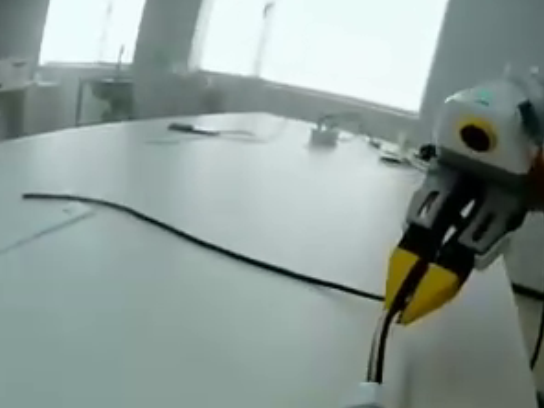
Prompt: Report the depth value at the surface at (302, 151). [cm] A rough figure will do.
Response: Approximately 116cm

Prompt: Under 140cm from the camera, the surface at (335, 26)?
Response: No

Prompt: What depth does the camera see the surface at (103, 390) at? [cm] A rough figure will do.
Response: Approximately 23cm

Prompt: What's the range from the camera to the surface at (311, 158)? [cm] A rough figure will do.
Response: Approximately 109cm

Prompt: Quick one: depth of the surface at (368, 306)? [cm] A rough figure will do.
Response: Approximately 39cm

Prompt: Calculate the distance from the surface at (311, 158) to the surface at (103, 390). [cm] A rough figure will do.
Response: Approximately 93cm

